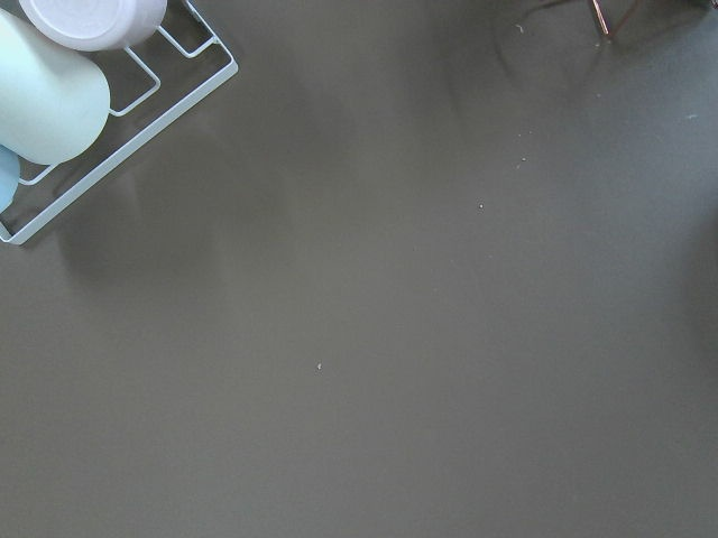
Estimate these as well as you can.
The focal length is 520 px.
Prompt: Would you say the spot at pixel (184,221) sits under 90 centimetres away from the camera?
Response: Yes.

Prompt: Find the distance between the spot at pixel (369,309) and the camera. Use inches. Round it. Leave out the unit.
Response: 15

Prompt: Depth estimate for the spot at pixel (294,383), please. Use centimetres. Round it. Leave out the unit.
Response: 39

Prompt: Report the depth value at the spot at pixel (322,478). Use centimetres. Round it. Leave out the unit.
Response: 38

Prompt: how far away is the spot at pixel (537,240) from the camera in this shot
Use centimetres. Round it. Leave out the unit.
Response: 39

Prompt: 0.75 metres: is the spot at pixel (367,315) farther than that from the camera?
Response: No.

